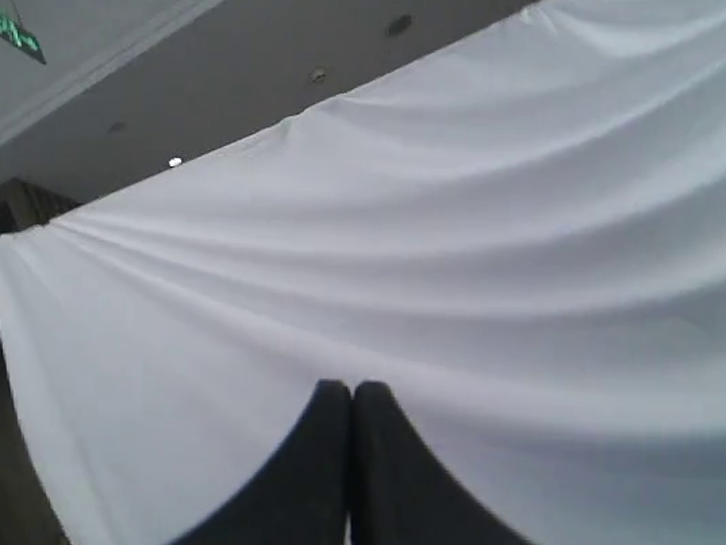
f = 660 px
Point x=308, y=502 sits 3 inches from the camera.
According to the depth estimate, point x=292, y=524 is 3 inches from the camera.
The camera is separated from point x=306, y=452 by 4 inches.
